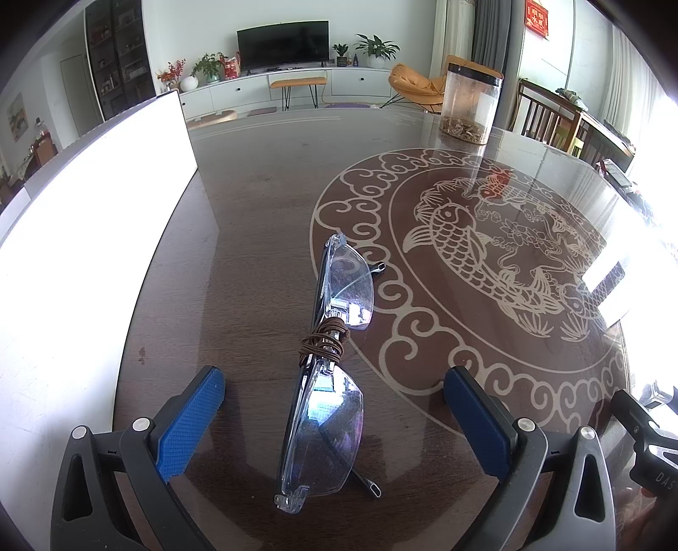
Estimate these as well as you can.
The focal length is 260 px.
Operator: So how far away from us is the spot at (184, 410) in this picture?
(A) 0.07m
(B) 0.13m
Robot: (A)
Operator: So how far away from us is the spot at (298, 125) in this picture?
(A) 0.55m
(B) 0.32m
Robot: (B)
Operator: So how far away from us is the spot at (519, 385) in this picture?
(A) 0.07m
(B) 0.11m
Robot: (B)
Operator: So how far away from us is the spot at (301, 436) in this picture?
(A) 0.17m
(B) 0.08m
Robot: (B)
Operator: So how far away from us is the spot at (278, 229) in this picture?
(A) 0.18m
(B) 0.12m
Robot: (A)
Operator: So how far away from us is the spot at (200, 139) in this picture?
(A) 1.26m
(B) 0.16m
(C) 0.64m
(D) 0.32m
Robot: (D)
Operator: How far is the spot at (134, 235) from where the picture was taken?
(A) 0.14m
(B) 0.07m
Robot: (A)
